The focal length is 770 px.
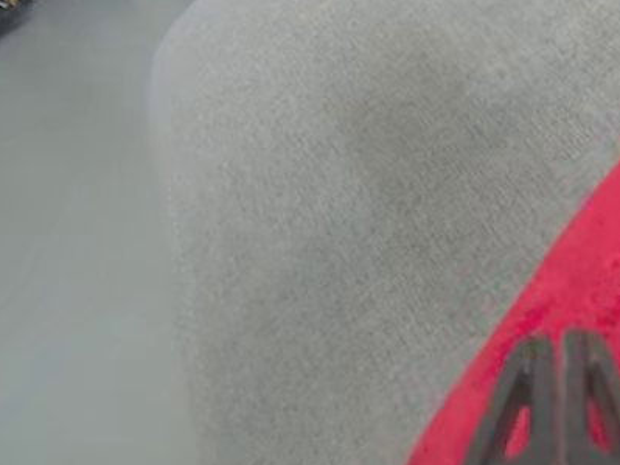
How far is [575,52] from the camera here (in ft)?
0.773

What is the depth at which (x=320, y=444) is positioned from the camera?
17.6 cm

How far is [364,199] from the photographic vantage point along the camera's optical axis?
0.789 feet

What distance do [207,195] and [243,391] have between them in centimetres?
9.8

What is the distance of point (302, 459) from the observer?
0.175 metres

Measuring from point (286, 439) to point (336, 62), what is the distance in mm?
183

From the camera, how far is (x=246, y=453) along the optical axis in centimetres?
18.6

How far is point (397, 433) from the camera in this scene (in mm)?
166

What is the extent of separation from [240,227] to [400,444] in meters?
0.113

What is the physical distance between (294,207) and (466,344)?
9.5cm

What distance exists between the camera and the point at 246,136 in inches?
12.08

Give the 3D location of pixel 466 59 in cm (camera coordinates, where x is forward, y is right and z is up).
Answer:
(26.8, 5.3, 6.1)

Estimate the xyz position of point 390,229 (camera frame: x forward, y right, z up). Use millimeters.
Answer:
(223, 22, 1)

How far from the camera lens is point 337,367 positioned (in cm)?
19.1

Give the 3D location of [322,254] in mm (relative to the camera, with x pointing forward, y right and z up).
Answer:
(229, 3, -6)

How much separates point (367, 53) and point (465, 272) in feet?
0.476

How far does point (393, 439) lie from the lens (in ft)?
0.542
